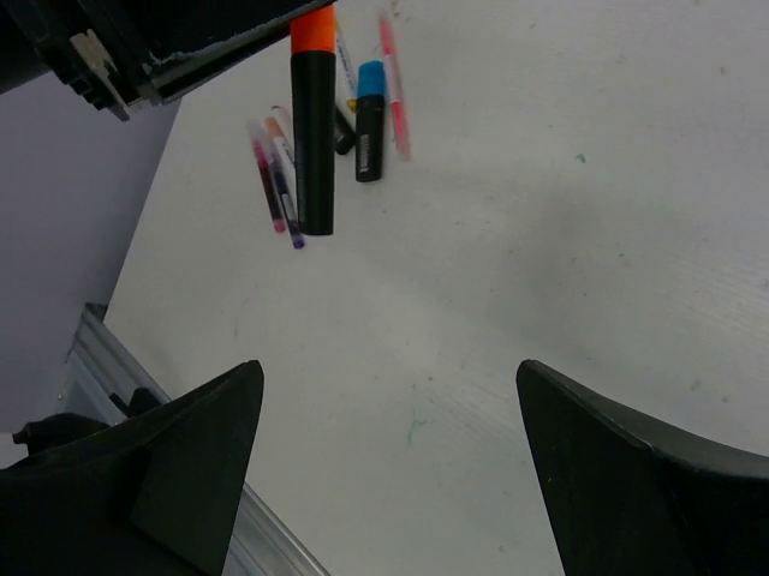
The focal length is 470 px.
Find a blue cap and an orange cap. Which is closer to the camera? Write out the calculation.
Blue cap: at (373, 71), depth ~ 40.8 cm
Orange cap: at (314, 33), depth ~ 18.0 cm
Compare the depths: 18.0 < 40.8
Closer: orange cap
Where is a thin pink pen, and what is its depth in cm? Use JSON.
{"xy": [386, 30], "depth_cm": 42.3}
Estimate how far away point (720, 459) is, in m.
0.07
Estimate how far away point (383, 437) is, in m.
0.37
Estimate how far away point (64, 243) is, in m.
0.61
